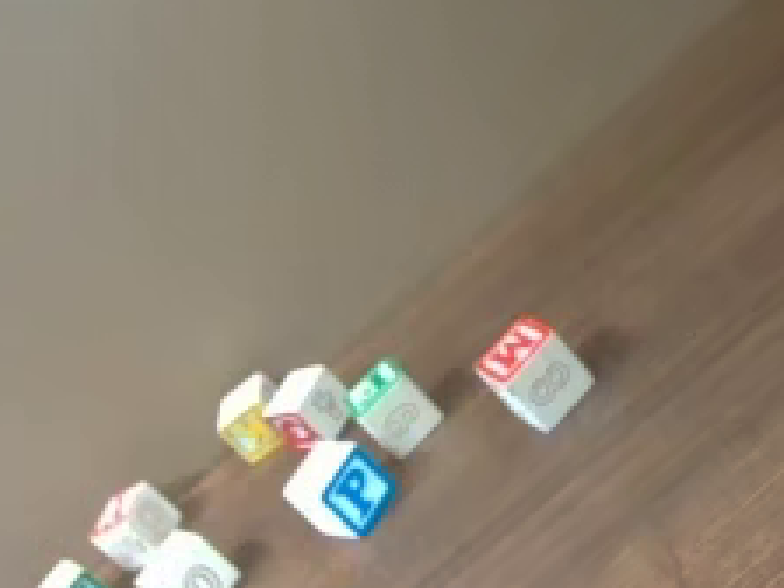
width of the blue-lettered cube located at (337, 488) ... 1.7 in.
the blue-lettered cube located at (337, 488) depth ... 19.2 in.
